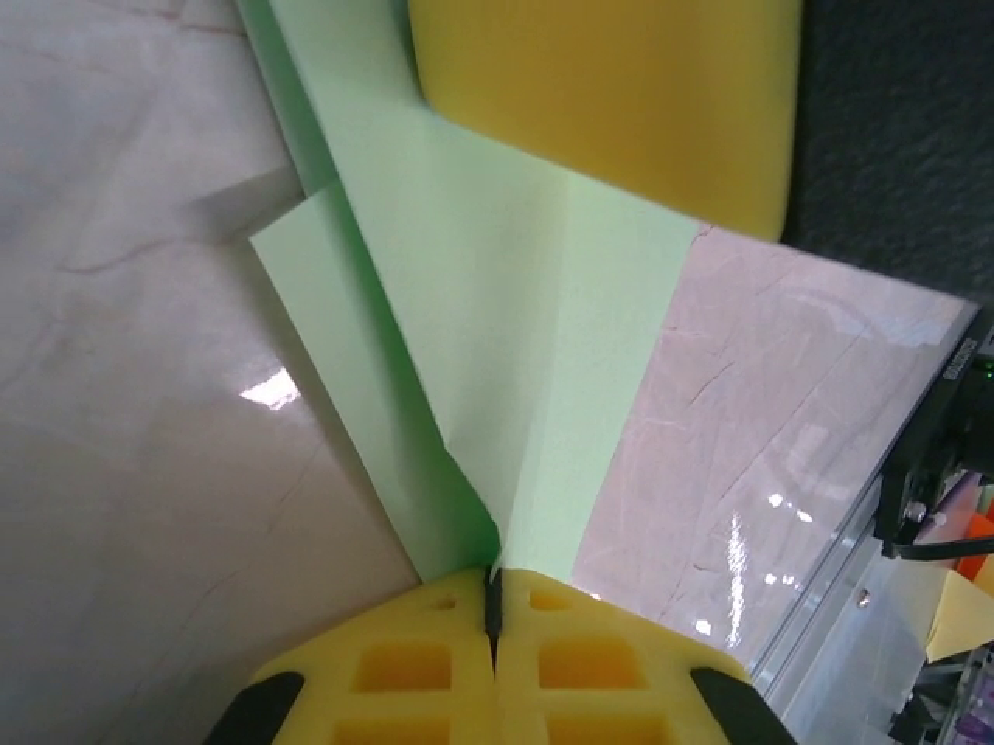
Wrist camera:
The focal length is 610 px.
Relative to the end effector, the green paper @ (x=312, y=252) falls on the left.
